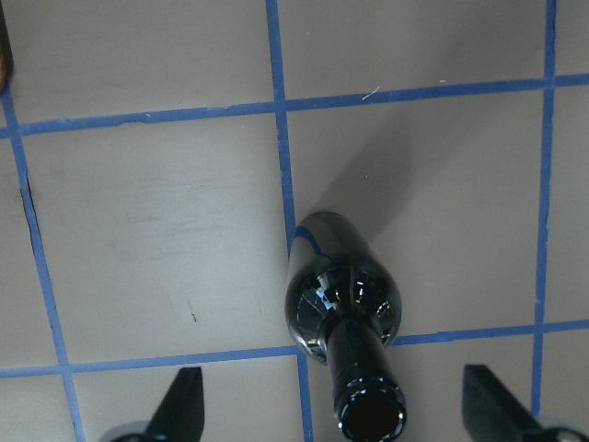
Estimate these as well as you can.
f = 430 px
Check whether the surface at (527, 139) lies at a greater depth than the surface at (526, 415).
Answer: yes
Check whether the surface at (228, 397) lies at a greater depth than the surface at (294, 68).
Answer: yes
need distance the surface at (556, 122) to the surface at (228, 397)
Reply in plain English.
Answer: Close to 0.413 meters.
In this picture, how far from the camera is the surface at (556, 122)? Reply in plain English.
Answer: Roughly 0.385 meters from the viewpoint.
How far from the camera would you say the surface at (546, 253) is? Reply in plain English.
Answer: 0.412 meters from the camera.
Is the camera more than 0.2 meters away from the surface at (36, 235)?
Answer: yes
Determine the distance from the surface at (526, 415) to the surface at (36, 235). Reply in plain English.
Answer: It's about 0.424 meters.
